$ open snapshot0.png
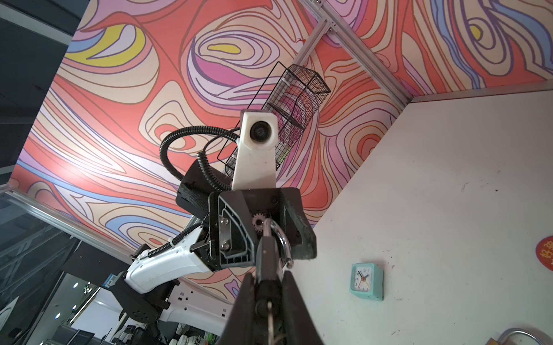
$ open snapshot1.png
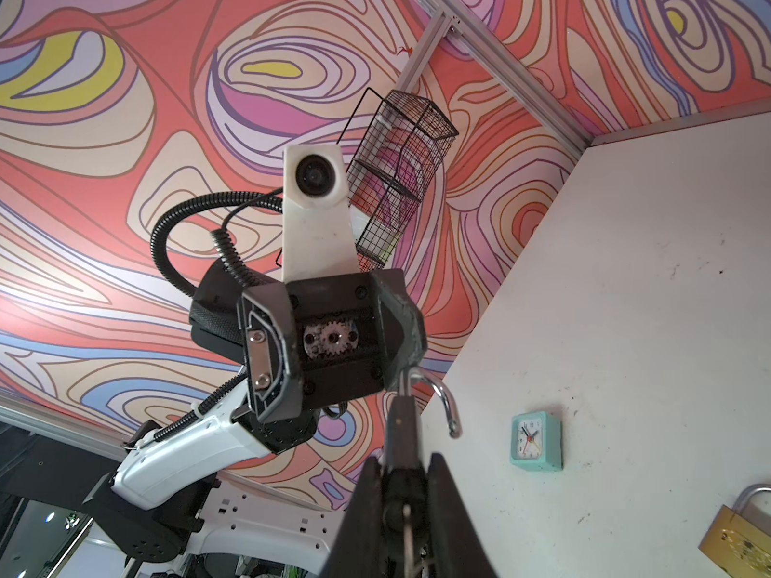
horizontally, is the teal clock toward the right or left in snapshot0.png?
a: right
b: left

a

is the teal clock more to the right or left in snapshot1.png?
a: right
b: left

a

